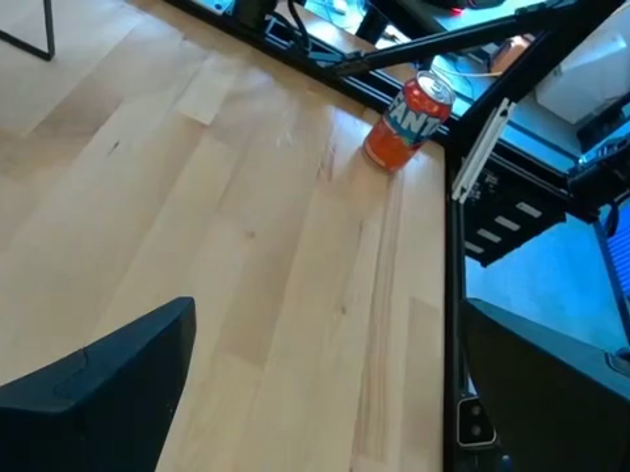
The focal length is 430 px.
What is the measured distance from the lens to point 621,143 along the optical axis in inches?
26.72

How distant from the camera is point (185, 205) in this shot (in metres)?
0.418

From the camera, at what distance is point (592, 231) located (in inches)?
101.04

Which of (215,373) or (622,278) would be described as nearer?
(215,373)

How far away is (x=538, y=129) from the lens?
3.014 meters

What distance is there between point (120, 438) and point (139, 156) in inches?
15.83

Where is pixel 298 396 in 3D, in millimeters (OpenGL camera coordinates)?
(-15, -140, -367)

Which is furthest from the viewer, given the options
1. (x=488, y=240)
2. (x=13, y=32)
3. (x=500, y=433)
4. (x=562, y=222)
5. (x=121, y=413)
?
(x=488, y=240)

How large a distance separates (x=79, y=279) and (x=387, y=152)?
15.35 inches

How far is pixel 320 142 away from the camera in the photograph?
55.9cm

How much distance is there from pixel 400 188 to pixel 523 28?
0.238 meters

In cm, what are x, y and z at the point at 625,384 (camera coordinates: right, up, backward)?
(4.5, -2.2, -6.4)

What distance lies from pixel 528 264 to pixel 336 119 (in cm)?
182.7

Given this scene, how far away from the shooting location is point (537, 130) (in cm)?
299.1

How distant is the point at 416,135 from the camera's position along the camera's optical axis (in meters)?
0.526

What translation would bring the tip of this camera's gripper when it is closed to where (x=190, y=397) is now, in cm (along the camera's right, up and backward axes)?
(-10.1, -10.8, -21.7)

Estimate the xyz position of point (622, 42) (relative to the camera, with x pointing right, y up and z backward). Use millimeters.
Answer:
(1986, 1254, -2885)

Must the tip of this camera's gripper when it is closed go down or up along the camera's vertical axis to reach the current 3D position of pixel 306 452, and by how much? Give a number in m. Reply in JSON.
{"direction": "down", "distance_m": 0.158}

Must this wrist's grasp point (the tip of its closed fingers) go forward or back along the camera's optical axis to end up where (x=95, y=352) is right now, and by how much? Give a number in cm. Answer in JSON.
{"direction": "back", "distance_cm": 3.7}

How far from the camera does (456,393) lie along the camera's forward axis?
430 millimetres

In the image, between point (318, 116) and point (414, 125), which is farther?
point (318, 116)

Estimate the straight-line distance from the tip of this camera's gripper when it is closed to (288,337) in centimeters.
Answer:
29.3

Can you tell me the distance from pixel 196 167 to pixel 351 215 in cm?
18.8

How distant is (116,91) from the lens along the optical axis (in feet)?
1.494

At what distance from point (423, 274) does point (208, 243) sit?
0.258 m

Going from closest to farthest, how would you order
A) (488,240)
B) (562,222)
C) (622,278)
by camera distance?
(562,222), (488,240), (622,278)

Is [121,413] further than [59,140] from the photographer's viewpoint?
No
